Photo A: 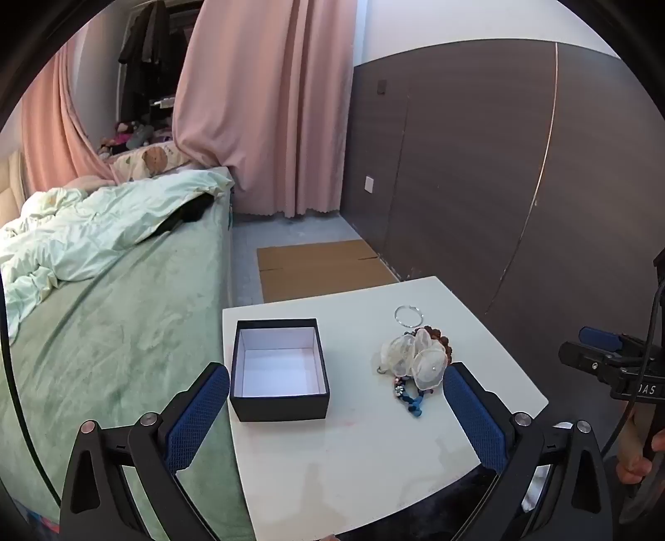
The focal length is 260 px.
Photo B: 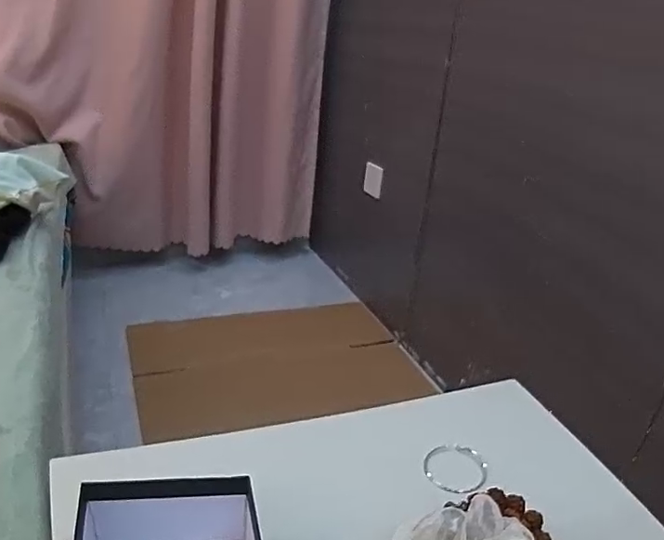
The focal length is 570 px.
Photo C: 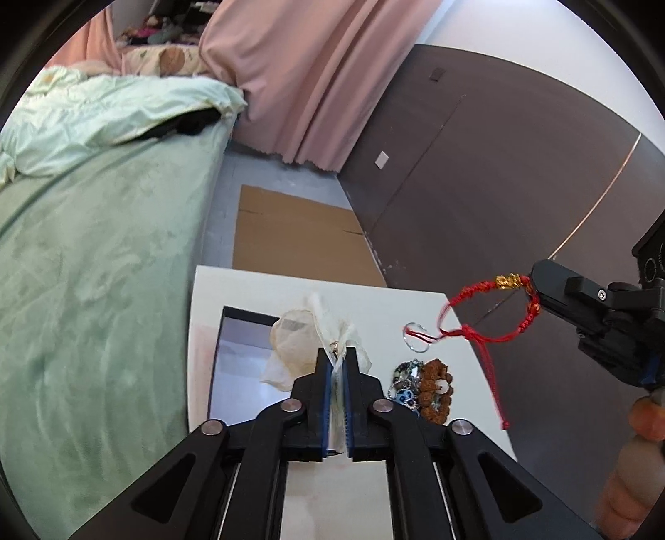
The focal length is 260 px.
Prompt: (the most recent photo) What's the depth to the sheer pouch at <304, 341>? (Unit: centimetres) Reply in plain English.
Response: It's about 12.8 cm away.

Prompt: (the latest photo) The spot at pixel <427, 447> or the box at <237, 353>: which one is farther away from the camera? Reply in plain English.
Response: The box at <237, 353> is more distant.

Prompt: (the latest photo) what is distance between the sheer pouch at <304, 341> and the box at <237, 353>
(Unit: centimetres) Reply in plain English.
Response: Roughly 13.7 cm in a straight line.

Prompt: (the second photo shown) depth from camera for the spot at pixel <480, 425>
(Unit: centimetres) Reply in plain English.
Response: Roughly 47.6 cm.

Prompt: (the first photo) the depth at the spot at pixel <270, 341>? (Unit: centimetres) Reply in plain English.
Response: The camera is 33.6 cm from the spot at pixel <270, 341>.

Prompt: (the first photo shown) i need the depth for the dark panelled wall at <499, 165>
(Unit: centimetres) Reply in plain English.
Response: Approximately 61.9 cm.

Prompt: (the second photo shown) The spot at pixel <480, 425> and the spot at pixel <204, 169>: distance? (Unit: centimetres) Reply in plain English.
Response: Close to 137.5 cm.

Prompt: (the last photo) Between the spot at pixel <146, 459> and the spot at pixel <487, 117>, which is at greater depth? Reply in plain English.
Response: The spot at pixel <487, 117> is more distant.

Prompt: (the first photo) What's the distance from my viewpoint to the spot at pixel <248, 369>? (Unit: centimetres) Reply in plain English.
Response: It's 31.5 cm away.

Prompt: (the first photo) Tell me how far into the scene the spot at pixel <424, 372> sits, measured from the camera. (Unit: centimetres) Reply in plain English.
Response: About 29.8 cm from the camera.

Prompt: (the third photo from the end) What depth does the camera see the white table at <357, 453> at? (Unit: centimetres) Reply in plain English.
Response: Estimated at 24.0 cm.

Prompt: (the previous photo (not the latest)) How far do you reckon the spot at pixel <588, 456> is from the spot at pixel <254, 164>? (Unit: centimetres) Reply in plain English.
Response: 149.0 cm

